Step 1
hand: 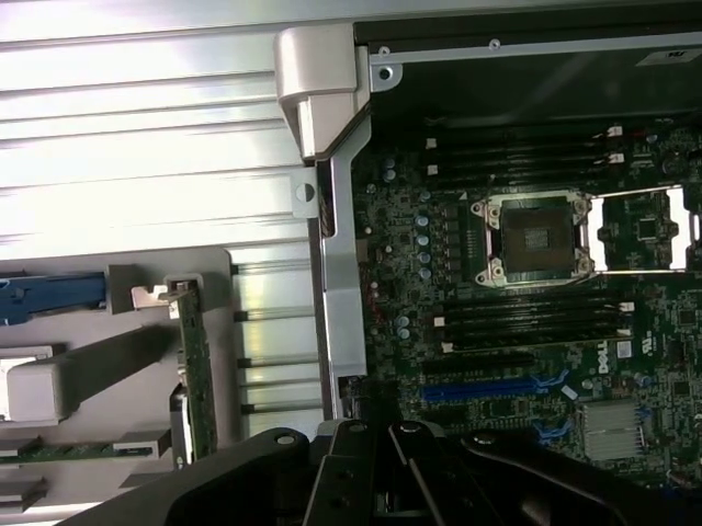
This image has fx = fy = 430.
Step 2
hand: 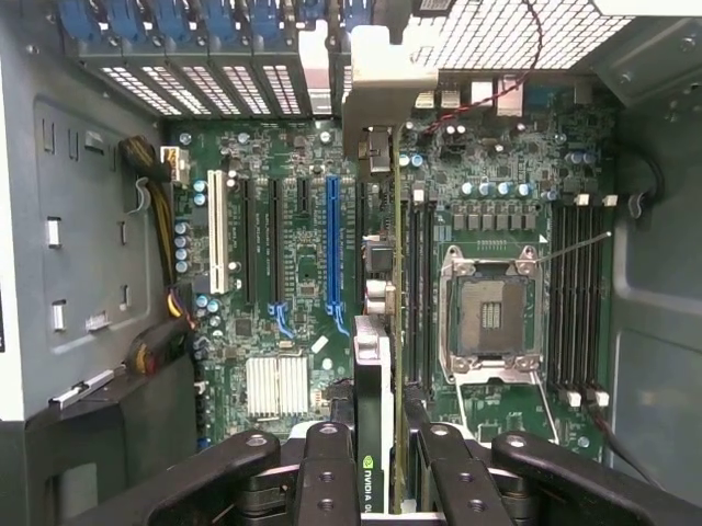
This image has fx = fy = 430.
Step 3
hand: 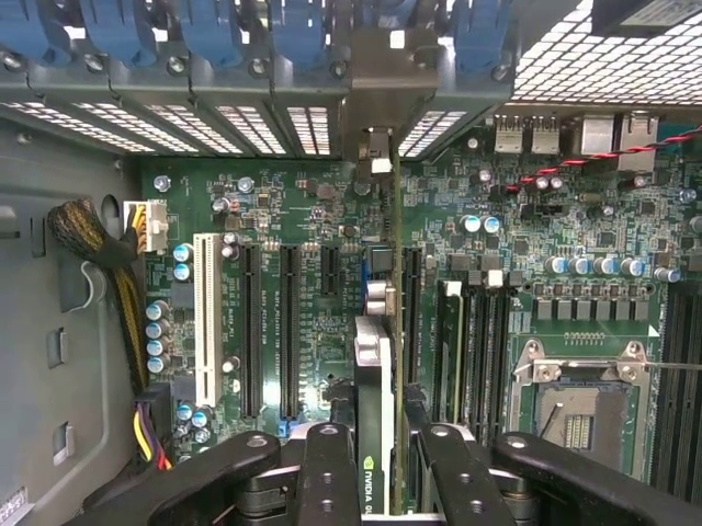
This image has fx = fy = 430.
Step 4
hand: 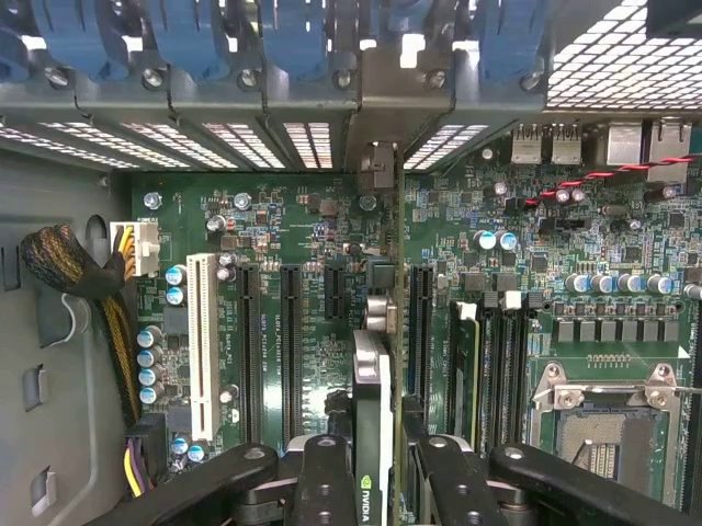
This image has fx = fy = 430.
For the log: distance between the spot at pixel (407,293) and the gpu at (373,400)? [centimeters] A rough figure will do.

8 cm

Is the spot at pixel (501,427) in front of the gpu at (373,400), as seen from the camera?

no

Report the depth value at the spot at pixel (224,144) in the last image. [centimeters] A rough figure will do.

13 cm

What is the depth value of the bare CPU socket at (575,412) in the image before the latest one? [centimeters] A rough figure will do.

23 cm

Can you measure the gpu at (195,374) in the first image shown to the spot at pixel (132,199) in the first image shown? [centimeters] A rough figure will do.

16 cm

